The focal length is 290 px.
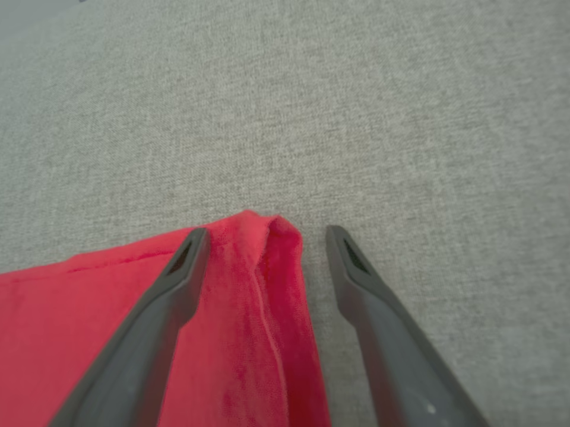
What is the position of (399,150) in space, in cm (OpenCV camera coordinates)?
(4.0, -2.2, 10.7)

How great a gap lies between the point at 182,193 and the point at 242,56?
0.236 ft

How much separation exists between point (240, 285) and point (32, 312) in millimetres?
92

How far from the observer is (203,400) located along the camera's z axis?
0.091 metres

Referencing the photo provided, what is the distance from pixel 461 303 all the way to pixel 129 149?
5.59 inches

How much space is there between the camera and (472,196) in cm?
9.9

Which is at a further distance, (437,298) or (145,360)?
(437,298)

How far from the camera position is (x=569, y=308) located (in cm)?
8.7

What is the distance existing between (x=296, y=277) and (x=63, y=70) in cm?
18.7

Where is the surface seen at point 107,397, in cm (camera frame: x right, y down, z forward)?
(-3.3, 3.5, 5.1)

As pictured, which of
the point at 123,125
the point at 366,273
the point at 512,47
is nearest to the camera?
the point at 366,273

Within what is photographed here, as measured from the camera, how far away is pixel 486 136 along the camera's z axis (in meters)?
0.104

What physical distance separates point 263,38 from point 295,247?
0.102 m

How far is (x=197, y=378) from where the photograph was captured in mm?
94

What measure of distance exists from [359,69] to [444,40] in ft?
0.111

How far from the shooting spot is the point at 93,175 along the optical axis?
0.424 feet

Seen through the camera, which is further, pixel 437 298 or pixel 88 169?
pixel 88 169

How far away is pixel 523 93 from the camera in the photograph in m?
0.107

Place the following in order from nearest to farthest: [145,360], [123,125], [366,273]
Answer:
[145,360]
[366,273]
[123,125]

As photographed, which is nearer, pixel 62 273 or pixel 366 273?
pixel 366 273

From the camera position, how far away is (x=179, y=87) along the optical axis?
0.447ft

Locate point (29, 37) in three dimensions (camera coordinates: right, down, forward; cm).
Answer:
(-18.7, -13.0, 19.0)

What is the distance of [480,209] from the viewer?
0.320ft
